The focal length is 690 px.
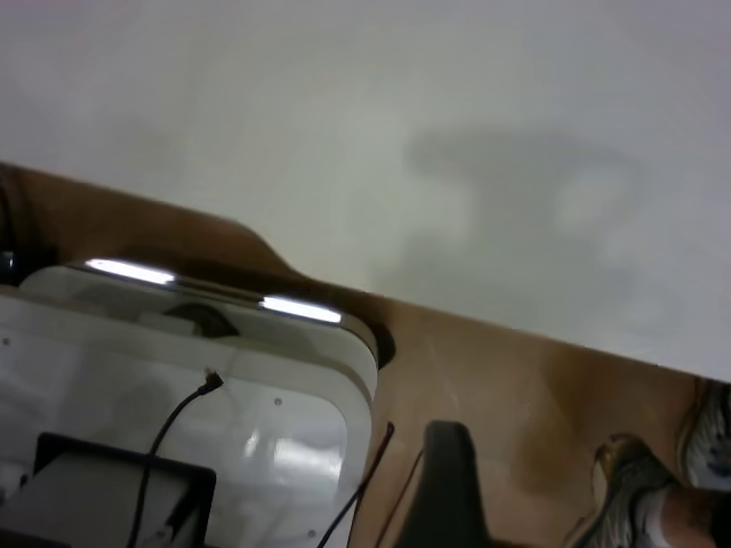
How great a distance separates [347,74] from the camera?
433mm

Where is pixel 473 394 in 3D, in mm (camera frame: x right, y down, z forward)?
(214, 215, 1303)

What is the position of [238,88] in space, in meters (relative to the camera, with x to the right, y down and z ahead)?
(-0.076, -0.121, 0.439)

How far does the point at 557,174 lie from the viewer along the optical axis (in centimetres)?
43.7

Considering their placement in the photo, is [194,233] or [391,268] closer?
[391,268]

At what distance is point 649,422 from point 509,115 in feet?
3.396

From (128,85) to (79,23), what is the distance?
4.7 centimetres

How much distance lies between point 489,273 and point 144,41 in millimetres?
262

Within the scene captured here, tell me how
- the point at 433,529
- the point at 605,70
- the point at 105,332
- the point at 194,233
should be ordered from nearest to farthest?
1. the point at 433,529
2. the point at 605,70
3. the point at 105,332
4. the point at 194,233

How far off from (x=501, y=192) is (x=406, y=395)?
91.2 centimetres

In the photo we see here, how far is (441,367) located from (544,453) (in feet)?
0.853

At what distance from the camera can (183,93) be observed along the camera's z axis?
0.441 meters

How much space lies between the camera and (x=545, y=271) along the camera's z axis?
45.0cm

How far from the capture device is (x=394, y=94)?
43.3 cm

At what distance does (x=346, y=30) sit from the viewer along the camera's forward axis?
42.7cm

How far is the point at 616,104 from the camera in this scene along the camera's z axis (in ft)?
1.401

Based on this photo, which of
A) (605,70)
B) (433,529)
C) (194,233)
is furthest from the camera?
(194,233)

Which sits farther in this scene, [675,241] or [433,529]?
[675,241]

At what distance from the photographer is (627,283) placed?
44.8cm

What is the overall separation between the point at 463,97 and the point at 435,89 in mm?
18

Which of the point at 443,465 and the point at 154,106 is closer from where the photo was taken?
the point at 443,465

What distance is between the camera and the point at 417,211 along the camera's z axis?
0.447 metres

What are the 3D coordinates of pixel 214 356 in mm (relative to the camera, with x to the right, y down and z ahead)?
(-144, 77, 692)
